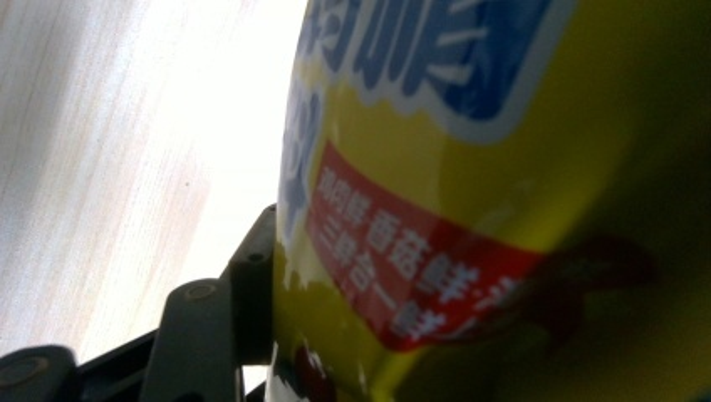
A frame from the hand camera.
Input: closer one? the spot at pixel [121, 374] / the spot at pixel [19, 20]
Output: The spot at pixel [121, 374]
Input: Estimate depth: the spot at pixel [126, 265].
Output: Approx. 0.189 meters
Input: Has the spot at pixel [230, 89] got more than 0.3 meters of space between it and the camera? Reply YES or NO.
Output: NO
